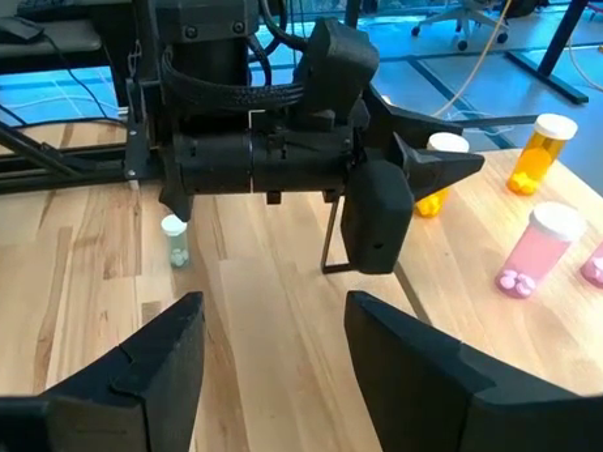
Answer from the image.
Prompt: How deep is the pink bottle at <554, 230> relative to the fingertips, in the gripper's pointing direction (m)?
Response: 0.126

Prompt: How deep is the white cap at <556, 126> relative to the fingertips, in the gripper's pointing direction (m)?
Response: 0.225

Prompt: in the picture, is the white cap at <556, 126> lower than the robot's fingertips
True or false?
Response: False

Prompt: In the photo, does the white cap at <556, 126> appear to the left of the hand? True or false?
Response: False

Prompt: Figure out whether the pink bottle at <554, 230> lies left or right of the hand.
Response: right

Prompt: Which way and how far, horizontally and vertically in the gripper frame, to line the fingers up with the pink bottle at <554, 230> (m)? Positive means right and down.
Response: 0.164, 0.025

